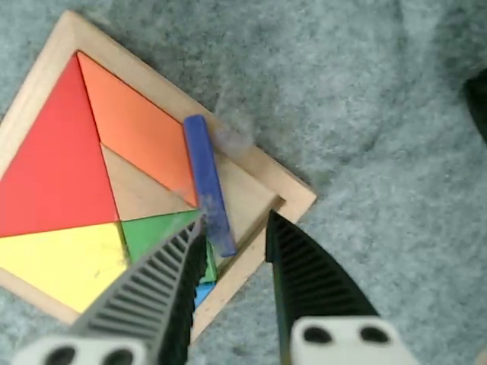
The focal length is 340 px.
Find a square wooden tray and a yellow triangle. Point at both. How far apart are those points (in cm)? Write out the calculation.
Square wooden tray: pixel (293, 199), depth ≈ 14.7 cm
Yellow triangle: pixel (65, 259), depth ≈ 15.4 cm
Offset in the image plane ≈ 10.4 cm
Depth offset = 15.4 − 14.7 = 0.7 cm
Distance = √(offset in the image plane² + depth offset²) = √(10.4² + 0.7²) = 10.4 cm
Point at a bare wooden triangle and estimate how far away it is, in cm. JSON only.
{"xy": [141, 194], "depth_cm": 14.6}
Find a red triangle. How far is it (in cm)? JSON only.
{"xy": [49, 168], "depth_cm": 14.1}
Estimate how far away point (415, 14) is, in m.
0.134
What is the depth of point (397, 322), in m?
0.176
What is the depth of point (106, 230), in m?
0.150
